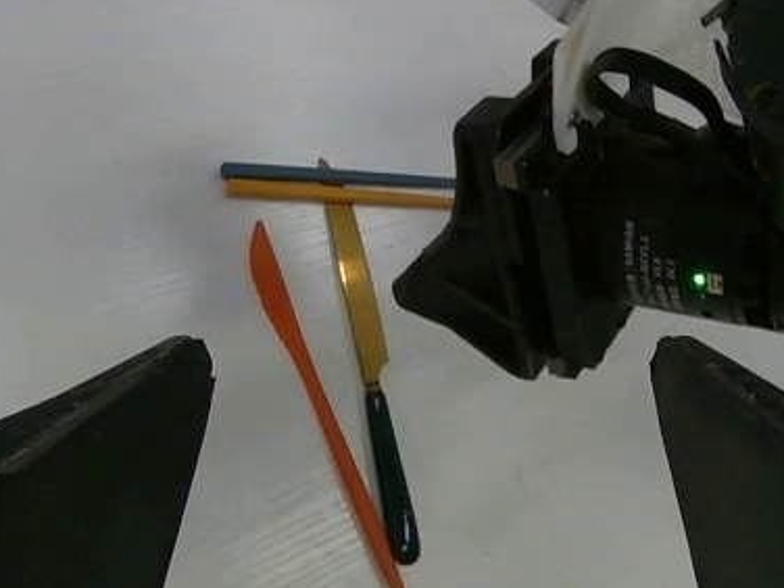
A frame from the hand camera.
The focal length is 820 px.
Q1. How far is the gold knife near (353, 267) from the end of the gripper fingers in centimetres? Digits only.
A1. 25.3

